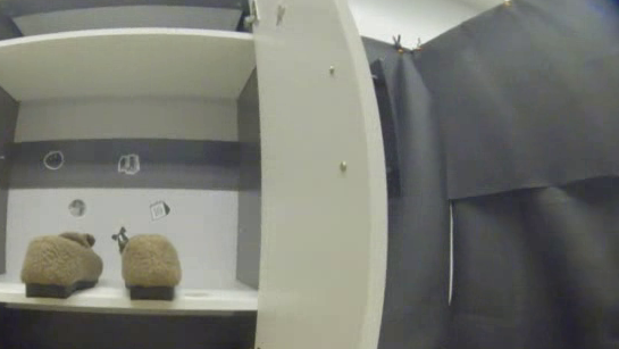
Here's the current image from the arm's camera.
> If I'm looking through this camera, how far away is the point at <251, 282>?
555 mm.
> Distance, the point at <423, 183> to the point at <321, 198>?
980 mm.
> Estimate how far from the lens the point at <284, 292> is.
364 mm.
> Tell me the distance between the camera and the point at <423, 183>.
1224 mm.
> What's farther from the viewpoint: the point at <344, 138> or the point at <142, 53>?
The point at <142, 53>.
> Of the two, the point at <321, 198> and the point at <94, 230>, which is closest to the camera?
The point at <321, 198>.
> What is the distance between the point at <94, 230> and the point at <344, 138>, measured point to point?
559 mm.
